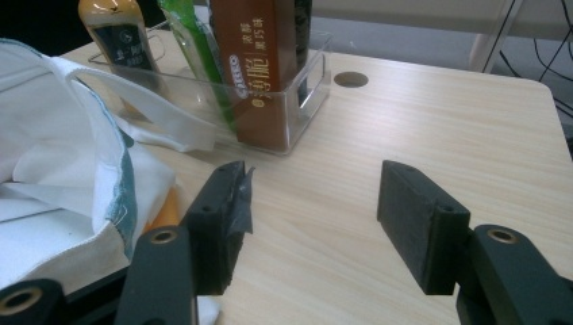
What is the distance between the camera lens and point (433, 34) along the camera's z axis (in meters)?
2.122

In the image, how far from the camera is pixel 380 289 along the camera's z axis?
20.7cm

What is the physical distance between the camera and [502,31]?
124.8cm

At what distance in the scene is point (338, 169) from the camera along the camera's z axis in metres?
0.295

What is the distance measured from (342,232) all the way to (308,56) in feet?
0.651

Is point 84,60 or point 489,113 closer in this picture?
point 489,113

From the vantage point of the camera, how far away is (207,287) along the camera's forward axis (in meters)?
0.074

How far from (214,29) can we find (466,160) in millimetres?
271

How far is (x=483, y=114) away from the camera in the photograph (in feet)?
1.140

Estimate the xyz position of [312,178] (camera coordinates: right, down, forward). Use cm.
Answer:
(2.6, 1.3, 28.8)

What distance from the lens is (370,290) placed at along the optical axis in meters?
0.207

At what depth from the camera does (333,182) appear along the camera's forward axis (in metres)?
0.284

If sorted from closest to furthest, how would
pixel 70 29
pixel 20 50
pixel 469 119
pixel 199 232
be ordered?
pixel 199 232 < pixel 20 50 < pixel 469 119 < pixel 70 29

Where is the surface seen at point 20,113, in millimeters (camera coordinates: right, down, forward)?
(-253, -49, 278)

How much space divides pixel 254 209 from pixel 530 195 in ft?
0.806

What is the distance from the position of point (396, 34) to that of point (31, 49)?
2.378m

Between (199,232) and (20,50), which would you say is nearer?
(199,232)

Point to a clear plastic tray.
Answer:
(297, 102)
